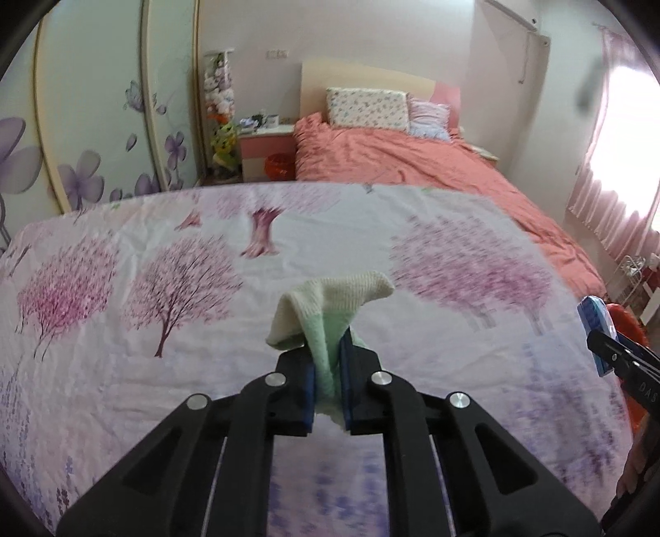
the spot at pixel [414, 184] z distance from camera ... 104.5 cm
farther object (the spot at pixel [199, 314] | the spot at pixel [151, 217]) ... the spot at pixel [151, 217]
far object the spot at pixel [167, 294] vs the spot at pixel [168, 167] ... the spot at pixel [168, 167]
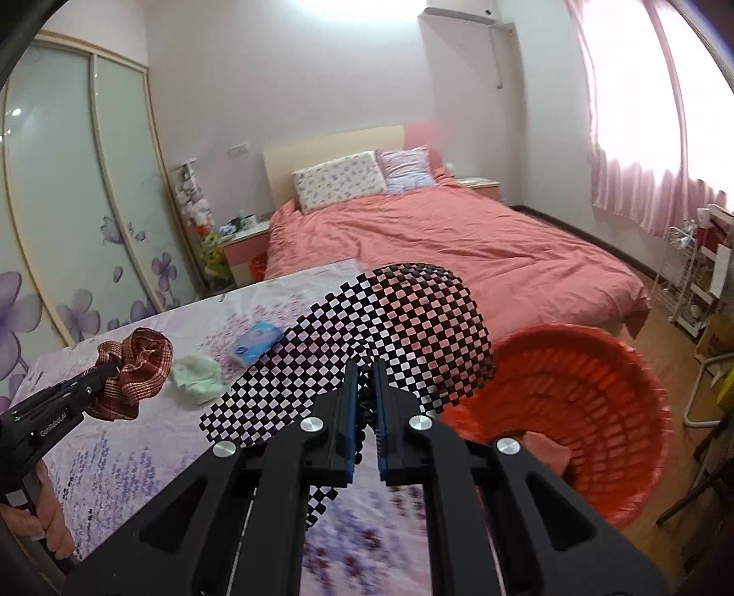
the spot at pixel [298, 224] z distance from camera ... 169.6 cm
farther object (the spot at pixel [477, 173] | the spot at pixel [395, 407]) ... the spot at pixel [477, 173]
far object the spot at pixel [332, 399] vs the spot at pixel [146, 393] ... the spot at pixel [146, 393]
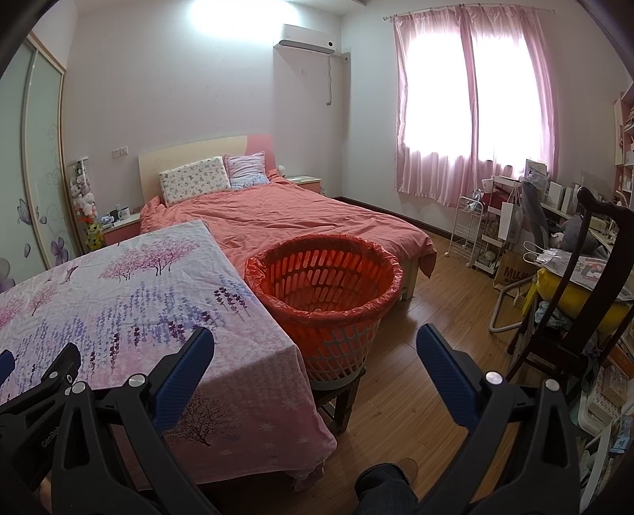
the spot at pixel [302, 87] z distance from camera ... 248.1 cm
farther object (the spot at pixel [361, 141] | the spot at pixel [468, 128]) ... the spot at pixel [361, 141]
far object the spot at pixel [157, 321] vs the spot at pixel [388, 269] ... the spot at pixel [388, 269]
